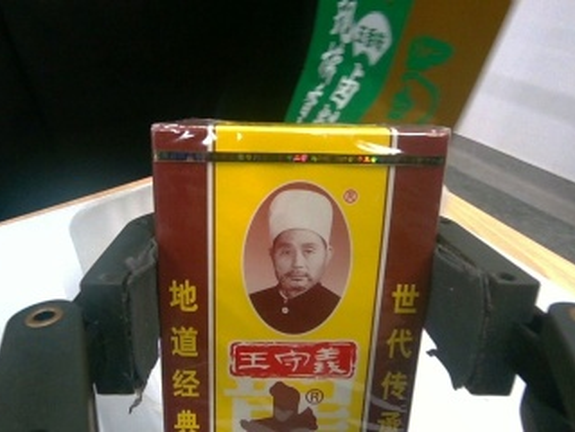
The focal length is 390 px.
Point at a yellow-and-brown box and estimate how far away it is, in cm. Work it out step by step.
Location: (297, 204)
Edges: (159, 276), (428, 276)
Size in the image = 428 - 159 = 269 px
Actual size ≈ 5.8 cm
Distance = focal length · actual size / size in the image = 390 · 5.8 / 269 = 8.4 cm
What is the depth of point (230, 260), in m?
0.083
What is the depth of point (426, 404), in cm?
24.3
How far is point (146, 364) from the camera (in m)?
0.078
